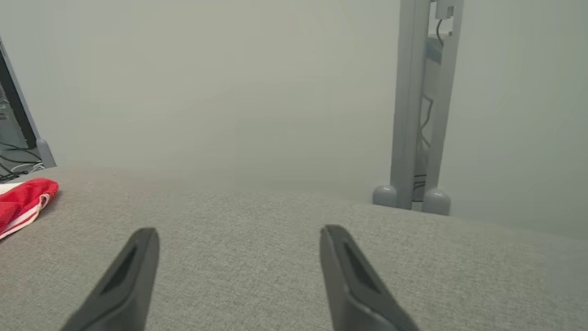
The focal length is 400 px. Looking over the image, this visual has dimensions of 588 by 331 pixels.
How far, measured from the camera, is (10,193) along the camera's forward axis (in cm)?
41.7

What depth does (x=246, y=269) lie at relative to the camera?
0.990 ft

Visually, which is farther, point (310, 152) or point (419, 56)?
point (310, 152)

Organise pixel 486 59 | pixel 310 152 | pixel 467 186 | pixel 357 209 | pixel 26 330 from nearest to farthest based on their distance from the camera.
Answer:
pixel 26 330 < pixel 357 209 < pixel 486 59 < pixel 467 186 < pixel 310 152

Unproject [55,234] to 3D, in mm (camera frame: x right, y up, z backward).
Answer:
(-237, -67, -366)

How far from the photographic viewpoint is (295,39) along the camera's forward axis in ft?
2.124

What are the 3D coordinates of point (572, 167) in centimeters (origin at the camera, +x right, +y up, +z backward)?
(35.7, -0.5, -56.8)

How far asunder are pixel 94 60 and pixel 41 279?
0.691 metres

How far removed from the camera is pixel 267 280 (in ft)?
0.950

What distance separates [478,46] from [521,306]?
1.283ft

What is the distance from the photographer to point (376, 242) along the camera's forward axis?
339mm

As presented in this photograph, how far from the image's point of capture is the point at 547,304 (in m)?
0.266

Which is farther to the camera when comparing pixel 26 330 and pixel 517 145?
pixel 517 145

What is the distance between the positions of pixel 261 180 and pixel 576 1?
1.723ft

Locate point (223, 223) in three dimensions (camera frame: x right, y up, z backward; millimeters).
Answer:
(-67, -55, -372)

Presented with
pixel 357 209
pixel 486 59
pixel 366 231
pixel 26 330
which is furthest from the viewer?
pixel 486 59

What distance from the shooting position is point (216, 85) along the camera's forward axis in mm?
749

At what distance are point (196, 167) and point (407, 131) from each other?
44.6 centimetres

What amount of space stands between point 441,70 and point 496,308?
40.3 cm

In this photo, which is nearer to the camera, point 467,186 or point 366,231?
point 366,231

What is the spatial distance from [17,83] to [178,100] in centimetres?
57.4

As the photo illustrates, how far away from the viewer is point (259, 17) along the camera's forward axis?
2.153ft

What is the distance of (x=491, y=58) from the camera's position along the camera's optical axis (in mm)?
560
